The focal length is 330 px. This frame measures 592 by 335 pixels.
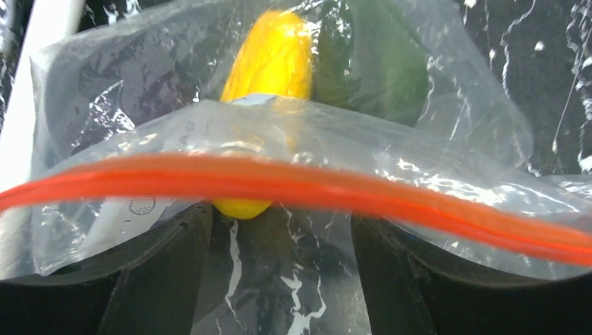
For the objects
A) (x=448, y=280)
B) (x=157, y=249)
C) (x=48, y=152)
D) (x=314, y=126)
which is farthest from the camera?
(x=48, y=152)

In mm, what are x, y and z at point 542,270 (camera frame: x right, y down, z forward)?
(141, 59, 190)

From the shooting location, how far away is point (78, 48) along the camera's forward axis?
20.8 cm

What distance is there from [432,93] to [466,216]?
0.250ft

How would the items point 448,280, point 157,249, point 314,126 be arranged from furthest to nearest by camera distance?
point 314,126
point 157,249
point 448,280

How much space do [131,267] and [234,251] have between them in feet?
0.442

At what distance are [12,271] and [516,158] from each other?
31.3 cm

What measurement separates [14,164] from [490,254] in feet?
0.961

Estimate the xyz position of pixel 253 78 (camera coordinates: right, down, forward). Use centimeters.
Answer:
(-2.3, -4.8, 17.6)

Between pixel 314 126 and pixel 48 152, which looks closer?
pixel 314 126

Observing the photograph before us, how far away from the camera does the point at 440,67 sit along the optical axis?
0.205 metres

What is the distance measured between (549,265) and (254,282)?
17.2 centimetres

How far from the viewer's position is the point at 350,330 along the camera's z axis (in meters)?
0.196

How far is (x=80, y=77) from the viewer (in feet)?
0.679

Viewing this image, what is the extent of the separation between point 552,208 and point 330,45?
0.163 m

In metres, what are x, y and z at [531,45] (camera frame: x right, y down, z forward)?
(0.143, -0.073, 0.202)

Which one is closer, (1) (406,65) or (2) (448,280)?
(2) (448,280)

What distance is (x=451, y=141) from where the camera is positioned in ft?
0.659

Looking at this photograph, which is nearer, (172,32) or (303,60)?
(303,60)

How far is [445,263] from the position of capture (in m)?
0.081

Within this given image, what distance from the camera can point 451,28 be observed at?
20.7 centimetres

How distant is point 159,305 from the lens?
89 millimetres

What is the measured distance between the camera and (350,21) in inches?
8.38
